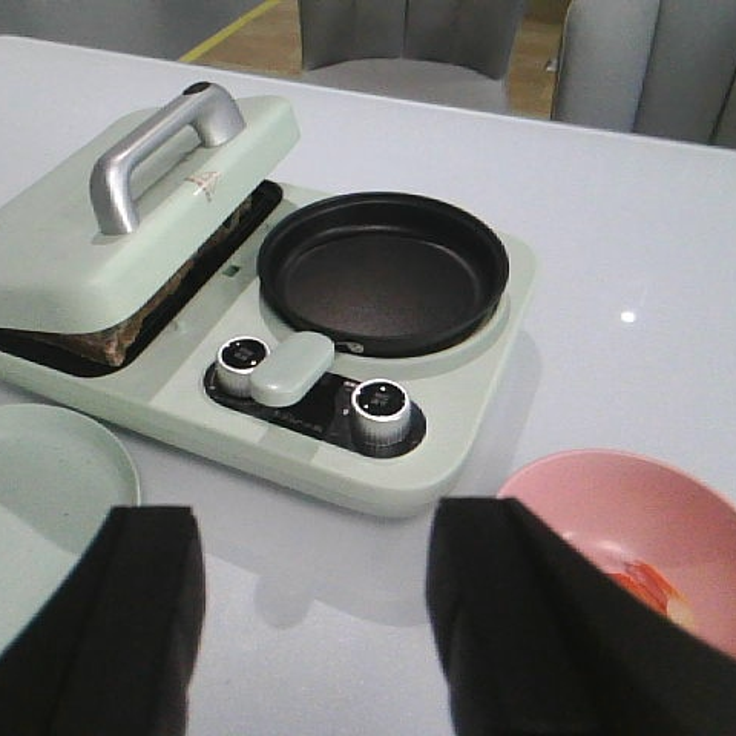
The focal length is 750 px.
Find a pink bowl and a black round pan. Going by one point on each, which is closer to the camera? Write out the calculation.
Pink bowl: at (624, 506), depth ≈ 40.4 cm
Black round pan: at (391, 275), depth ≈ 52.1 cm
Depths: 40.4 < 52.1
Closer: pink bowl
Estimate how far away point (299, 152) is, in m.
0.77
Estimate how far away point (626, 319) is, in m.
0.57
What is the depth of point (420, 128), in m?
0.81
